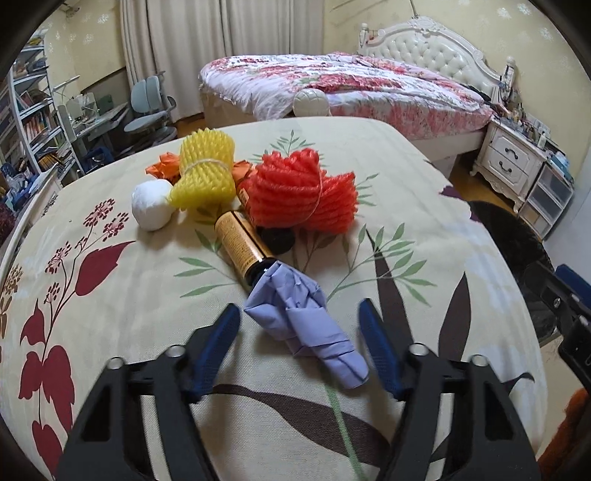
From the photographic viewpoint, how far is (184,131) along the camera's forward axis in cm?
203.8

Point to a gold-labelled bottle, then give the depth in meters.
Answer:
[242, 246], 0.136 meters

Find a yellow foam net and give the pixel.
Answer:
(205, 172)

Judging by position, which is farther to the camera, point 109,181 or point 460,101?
point 460,101

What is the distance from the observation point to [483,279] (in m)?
0.14

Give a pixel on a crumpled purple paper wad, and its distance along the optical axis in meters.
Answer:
(308, 318), 0.102 meters

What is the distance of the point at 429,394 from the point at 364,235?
13.1cm

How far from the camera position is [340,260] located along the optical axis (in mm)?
153

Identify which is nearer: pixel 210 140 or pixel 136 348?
pixel 136 348

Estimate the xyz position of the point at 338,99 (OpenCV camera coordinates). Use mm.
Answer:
(120, -426, 540)

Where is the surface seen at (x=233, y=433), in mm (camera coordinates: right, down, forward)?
(-33, 95, 85)

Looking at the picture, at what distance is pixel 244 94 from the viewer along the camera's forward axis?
0.64 metres

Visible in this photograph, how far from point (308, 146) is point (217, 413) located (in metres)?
0.28

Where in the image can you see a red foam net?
(301, 192)

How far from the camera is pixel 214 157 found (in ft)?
0.53

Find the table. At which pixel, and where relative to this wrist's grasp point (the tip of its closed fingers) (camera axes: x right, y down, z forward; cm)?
(424,177), offset (15.1, -11.8, 9.6)

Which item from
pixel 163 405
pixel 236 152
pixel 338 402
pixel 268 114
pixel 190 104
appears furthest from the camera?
pixel 190 104

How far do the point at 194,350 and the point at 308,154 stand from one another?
118 mm

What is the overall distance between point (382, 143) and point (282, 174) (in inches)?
9.15

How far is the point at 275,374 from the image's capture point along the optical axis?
0.11 metres

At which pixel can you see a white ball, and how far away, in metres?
(151, 205), 0.149 metres

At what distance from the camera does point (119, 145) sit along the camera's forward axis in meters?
1.82

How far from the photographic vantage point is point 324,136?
0.933ft
